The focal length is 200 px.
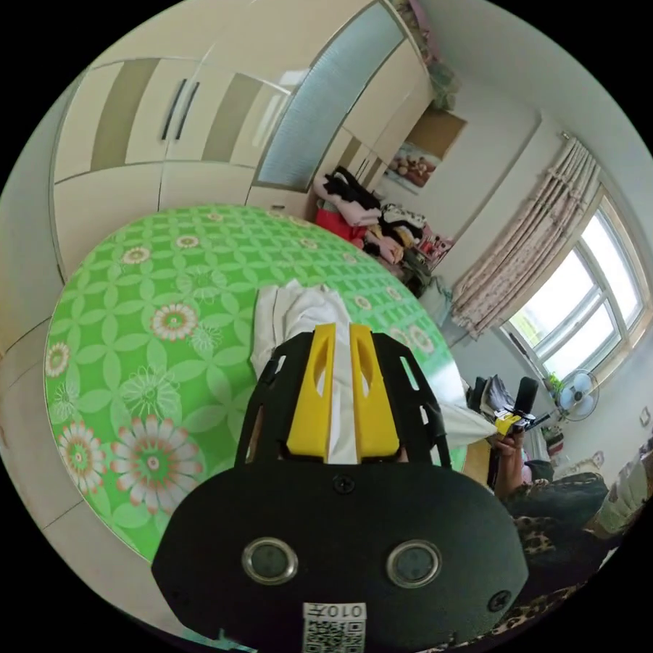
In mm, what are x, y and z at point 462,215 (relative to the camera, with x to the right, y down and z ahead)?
(1439, -1195, 1694)

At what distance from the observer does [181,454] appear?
0.642 feet

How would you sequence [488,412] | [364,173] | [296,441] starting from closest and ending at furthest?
[296,441] → [488,412] → [364,173]

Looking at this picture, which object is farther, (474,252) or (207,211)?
(474,252)

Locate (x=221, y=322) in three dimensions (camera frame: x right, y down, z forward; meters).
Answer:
(-0.201, -0.007, 0.361)

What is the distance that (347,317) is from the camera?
1.720 ft

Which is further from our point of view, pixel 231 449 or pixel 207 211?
pixel 207 211

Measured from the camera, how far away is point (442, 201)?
176.9 cm

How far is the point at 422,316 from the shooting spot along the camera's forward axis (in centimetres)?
81.6

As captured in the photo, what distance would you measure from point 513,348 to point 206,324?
2764mm

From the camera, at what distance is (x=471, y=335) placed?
1.899 metres

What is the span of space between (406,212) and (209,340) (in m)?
2.005

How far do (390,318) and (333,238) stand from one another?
20.56 inches

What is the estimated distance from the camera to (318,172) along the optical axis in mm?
1197

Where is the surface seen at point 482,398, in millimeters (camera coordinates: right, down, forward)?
(1013, 468, 1041)

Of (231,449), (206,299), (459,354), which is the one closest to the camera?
(231,449)

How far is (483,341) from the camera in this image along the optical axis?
191.3 centimetres

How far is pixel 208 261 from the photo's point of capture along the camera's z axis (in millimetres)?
450

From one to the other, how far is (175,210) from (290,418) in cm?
83.1

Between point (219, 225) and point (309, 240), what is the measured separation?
0.359 m

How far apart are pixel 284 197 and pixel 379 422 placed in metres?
1.448

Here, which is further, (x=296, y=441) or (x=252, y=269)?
(x=252, y=269)

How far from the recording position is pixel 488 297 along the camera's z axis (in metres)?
1.645
